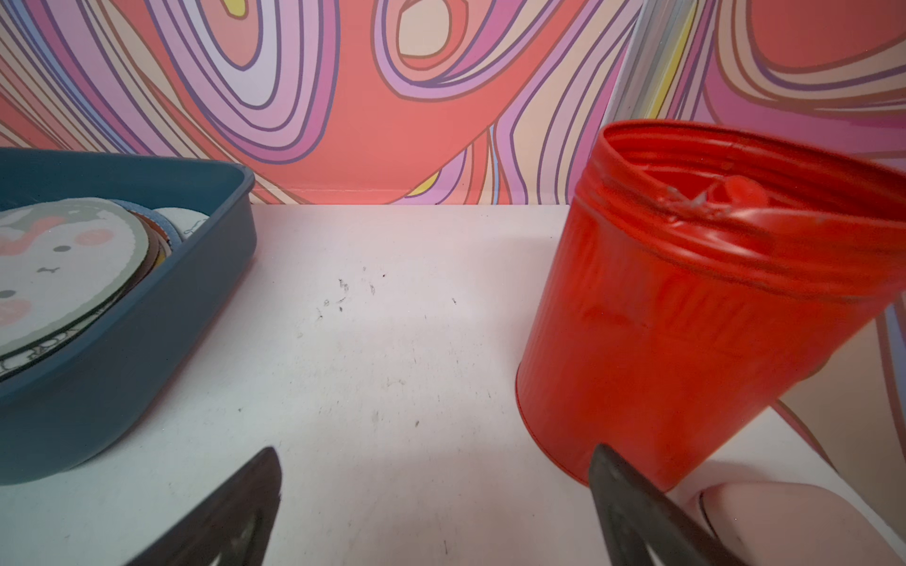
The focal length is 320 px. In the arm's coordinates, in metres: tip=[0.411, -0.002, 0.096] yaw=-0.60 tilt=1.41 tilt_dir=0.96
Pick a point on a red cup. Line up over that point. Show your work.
Red cup: pixel (731, 256)
Going straight down, the gripper lands at: (423, 560)
Gap right in the image: about 0.084 m
Gap up in the image: about 0.035 m
Image right, in the arm's axes = (cos(yaw), sin(yaw)) = (cos(-0.60), sin(-0.60)) = (0.825, -0.565)
Image up, in the arm's axes = (-sin(yaw), cos(yaw)) = (0.565, 0.825)
Move = gap right * image right + gap up * image up = 0.084 * (0.825, -0.565) + 0.035 * (0.565, 0.825) = (0.089, -0.019) m
Target = tip + move = (0.411, -0.002) + (0.089, -0.019) = (0.500, -0.021) m
Distance to move = sqrt(0.089^2 + (-0.019)^2) = 0.091 m
Lined up before moving (within 0.02 m)? 0.091 >= 0.02, so no
